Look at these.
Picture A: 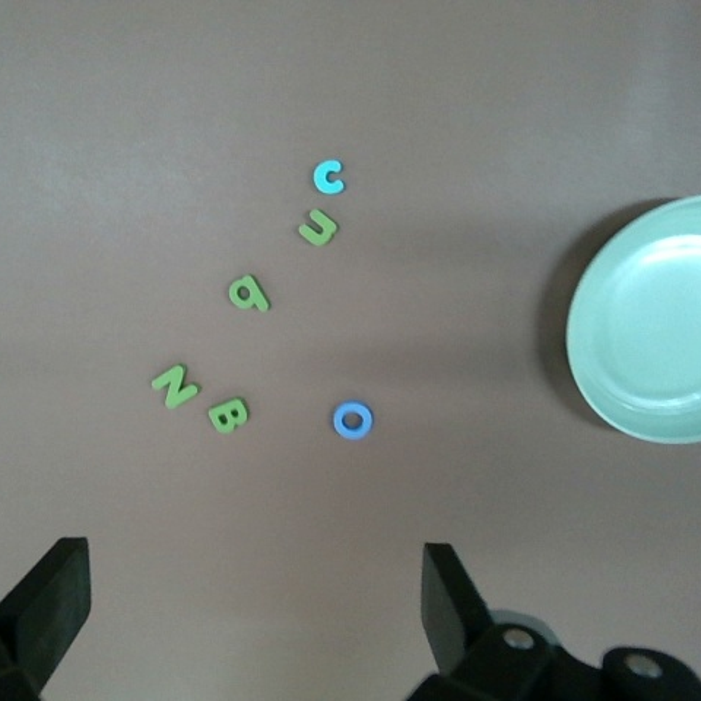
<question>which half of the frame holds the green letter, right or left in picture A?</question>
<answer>Left</answer>
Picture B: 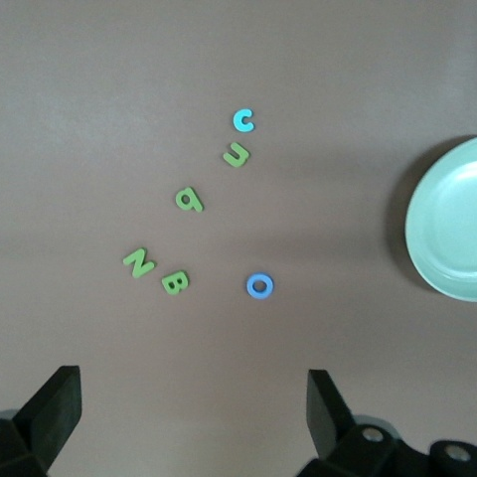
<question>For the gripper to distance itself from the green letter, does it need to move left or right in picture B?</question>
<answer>Right</answer>
